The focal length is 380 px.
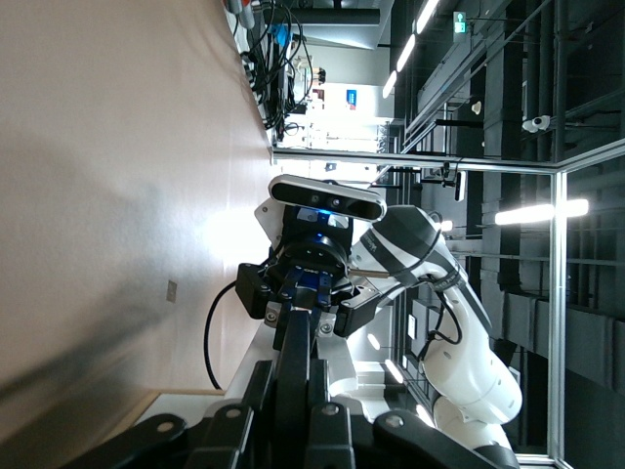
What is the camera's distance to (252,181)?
105.5 centimetres

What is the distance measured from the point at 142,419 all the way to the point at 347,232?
0.817 ft

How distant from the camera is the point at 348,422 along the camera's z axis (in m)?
0.112

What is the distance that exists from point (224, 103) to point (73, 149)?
466 mm

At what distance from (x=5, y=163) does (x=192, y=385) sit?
1.418ft

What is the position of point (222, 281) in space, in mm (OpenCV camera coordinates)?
(-177, 81, 715)

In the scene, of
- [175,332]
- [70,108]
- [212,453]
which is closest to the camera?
[212,453]

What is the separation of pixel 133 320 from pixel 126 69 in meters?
0.222

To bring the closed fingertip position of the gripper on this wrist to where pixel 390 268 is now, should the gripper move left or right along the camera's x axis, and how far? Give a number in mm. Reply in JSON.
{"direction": "right", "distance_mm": 119}

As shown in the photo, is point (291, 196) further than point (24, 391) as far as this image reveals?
Yes

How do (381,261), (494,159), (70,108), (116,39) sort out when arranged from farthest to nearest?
(494,159) → (381,261) → (116,39) → (70,108)

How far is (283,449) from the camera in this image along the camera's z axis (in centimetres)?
12.7

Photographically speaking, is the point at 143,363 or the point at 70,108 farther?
the point at 143,363

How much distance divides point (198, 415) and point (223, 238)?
40.5 centimetres

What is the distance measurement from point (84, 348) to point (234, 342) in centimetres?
60.7

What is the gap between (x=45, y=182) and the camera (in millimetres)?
227

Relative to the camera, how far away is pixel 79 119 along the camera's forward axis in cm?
25.8

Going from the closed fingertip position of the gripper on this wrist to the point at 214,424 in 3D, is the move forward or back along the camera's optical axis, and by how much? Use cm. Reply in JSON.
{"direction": "back", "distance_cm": 5.2}

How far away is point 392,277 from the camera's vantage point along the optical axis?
1.806ft

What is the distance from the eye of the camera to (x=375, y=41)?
1.169m

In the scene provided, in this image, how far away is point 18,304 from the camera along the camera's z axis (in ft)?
0.685

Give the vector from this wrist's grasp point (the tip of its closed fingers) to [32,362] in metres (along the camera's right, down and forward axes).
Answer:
(-0.157, 0.010, 0.057)

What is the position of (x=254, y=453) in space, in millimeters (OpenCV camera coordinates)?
(-20, 71, 124)

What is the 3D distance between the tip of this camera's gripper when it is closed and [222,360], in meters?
0.620

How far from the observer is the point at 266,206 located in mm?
383

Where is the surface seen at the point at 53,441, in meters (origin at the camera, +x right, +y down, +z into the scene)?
(-0.170, 0.131, 0.243)

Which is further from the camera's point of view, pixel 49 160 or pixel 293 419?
pixel 49 160
